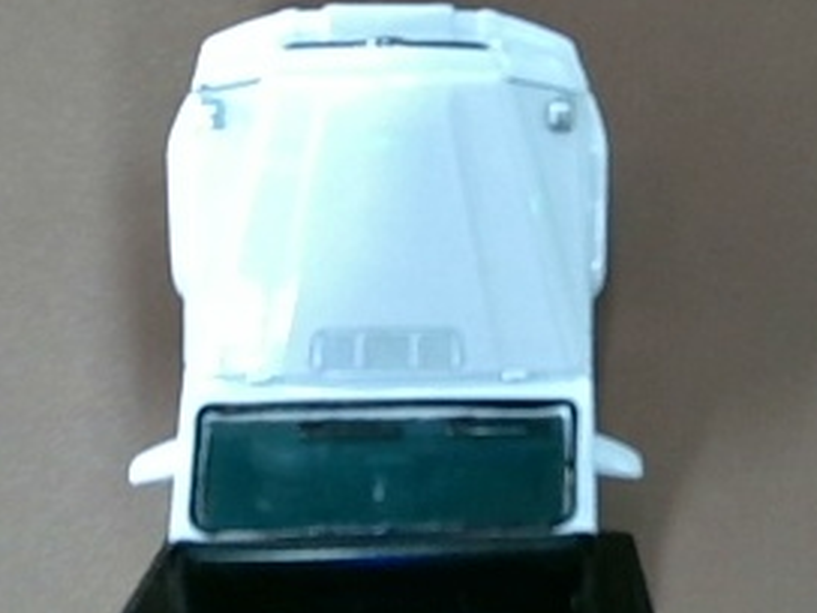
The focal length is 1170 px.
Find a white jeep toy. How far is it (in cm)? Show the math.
Pixel: (388, 166)
Edge pixels: (377, 4), (387, 533)
Span in pixels = √((387 − 377)² + (533 − 4)²) = 529 px
Actual span ≈ 6.1 cm
Depth = focal length × actual span / span in pixels = 1170 × 6.1 / 529 = 13.5 cm
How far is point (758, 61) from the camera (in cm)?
16.0
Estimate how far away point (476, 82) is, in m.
0.133
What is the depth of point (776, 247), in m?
0.165
